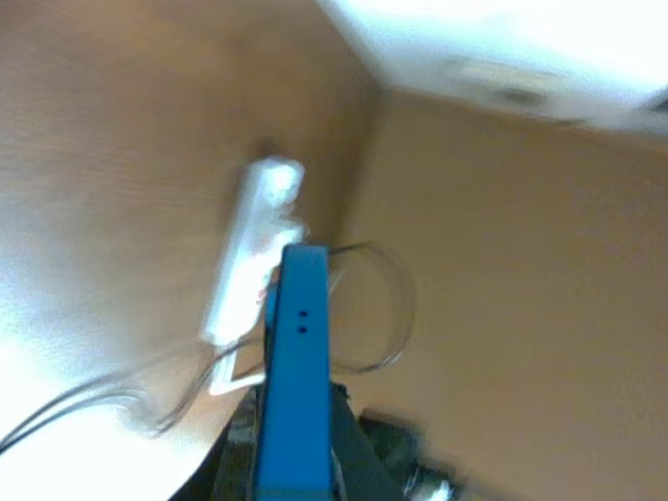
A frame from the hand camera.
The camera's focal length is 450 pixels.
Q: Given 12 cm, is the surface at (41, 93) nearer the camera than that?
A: No
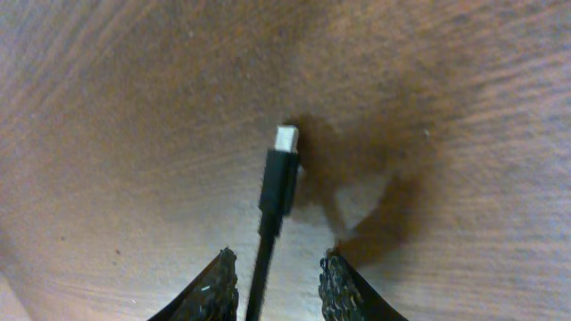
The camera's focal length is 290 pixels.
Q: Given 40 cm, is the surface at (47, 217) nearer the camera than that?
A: Yes
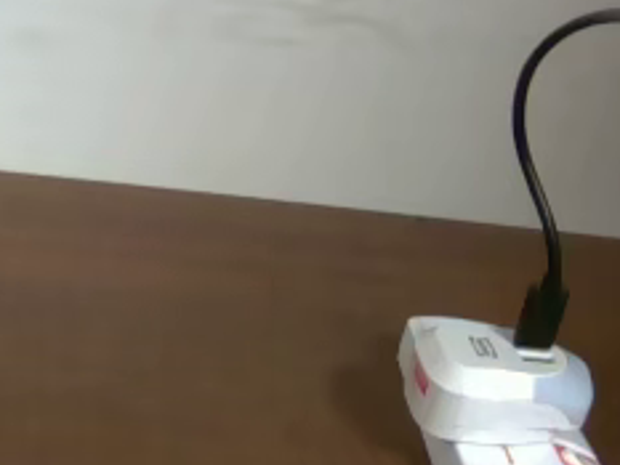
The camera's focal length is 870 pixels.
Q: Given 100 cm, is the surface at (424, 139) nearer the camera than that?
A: Yes
